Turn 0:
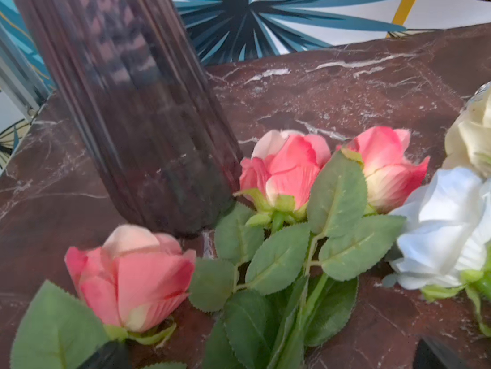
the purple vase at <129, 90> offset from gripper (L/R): Left 2.8 inches.
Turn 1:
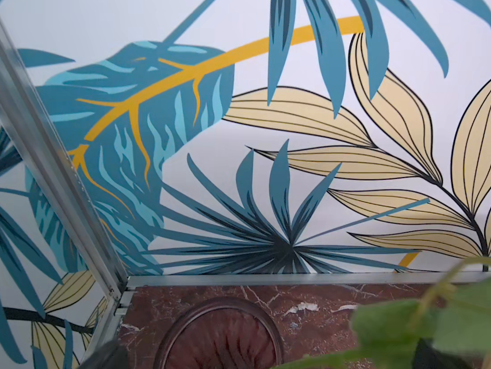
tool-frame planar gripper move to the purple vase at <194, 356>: Left 2.5 inches; down 5.7 inches.
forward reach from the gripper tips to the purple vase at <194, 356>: 3.9 inches.
